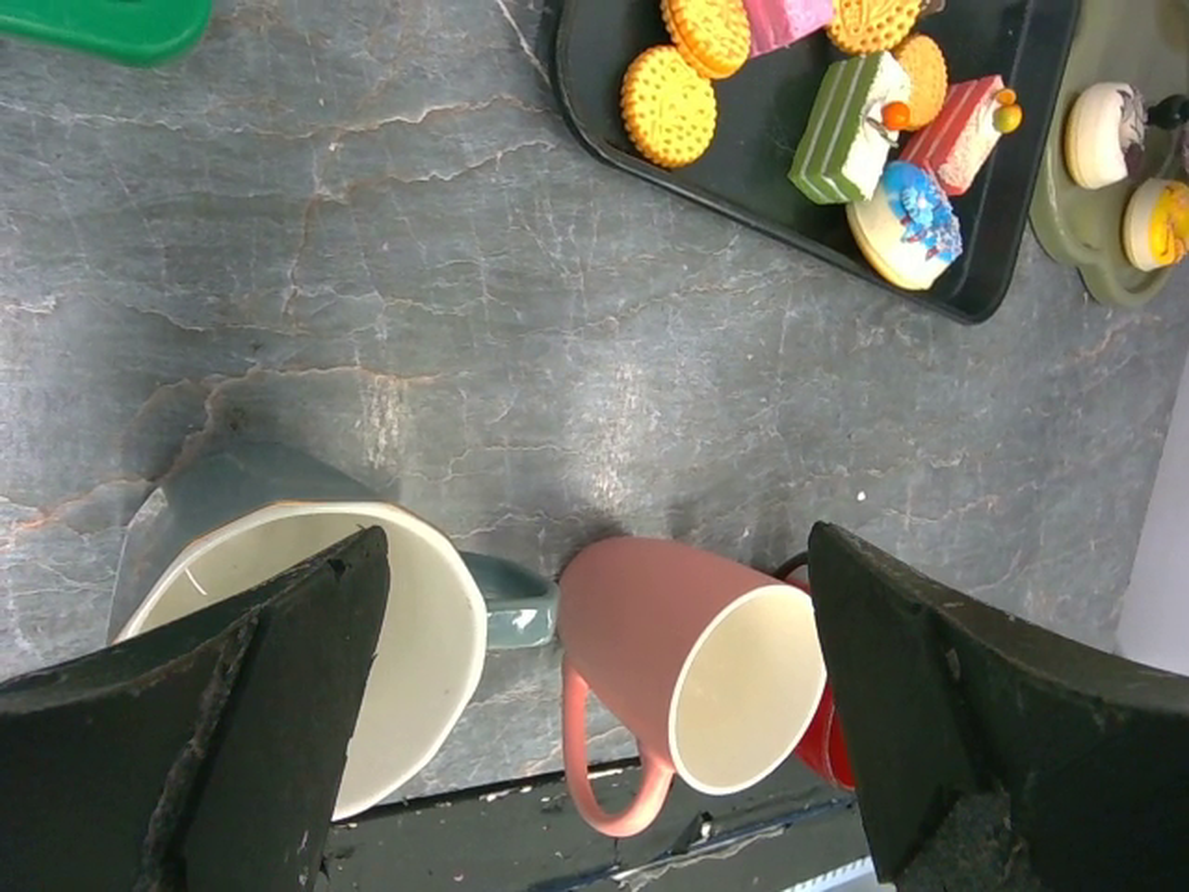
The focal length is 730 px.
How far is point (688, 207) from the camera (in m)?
0.340
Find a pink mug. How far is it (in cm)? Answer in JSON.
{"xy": [695, 645], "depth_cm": 24.8}
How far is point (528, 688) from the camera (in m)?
0.339
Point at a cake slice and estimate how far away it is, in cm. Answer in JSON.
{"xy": [844, 147], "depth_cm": 34.5}
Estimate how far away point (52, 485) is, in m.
0.225
